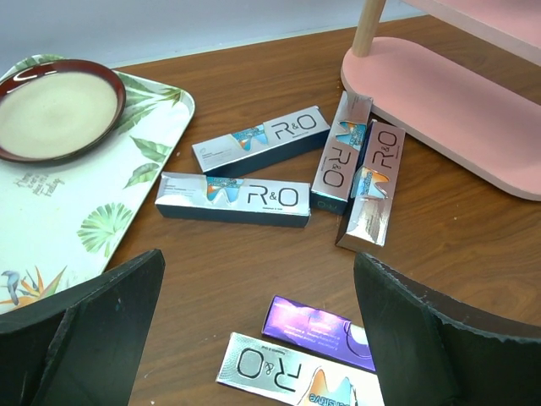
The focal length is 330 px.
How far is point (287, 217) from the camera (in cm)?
40.3
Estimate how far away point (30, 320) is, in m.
0.073
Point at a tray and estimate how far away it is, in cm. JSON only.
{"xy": [101, 203], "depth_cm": 42.4}
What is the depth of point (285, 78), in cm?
55.8
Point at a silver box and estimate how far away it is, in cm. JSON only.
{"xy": [288, 377], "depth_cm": 31.3}
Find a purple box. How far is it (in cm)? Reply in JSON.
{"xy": [317, 330], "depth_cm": 32.7}
